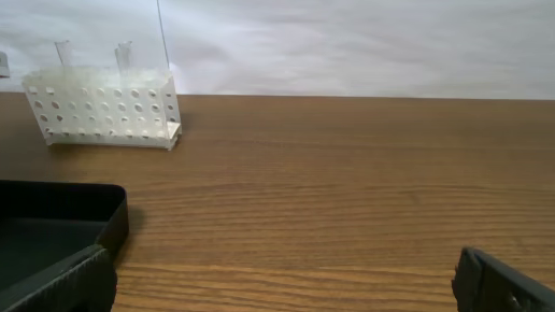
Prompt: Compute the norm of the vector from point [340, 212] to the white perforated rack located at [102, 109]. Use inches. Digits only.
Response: 12.7

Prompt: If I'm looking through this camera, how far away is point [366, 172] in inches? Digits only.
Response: 16.6

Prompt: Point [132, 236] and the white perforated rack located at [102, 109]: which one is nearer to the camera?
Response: point [132, 236]

